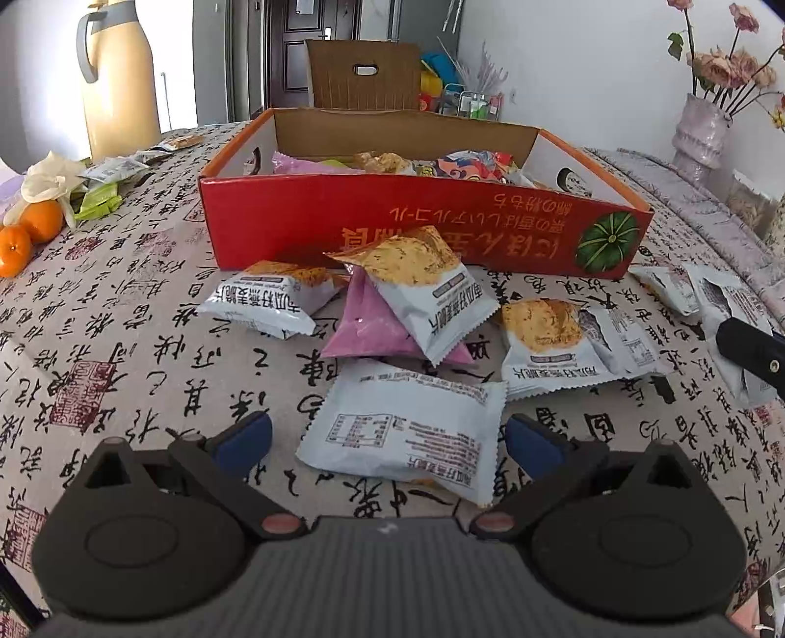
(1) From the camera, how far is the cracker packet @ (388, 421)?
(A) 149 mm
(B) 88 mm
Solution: (A) 149 mm
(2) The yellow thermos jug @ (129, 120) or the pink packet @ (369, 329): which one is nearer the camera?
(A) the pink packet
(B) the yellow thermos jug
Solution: (A) the pink packet
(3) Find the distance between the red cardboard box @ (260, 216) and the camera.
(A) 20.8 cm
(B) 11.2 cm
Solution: (A) 20.8 cm
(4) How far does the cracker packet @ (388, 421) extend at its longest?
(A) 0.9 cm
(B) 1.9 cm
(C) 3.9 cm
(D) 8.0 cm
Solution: (D) 8.0 cm
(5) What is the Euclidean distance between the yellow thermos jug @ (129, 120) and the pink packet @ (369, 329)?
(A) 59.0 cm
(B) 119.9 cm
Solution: (A) 59.0 cm
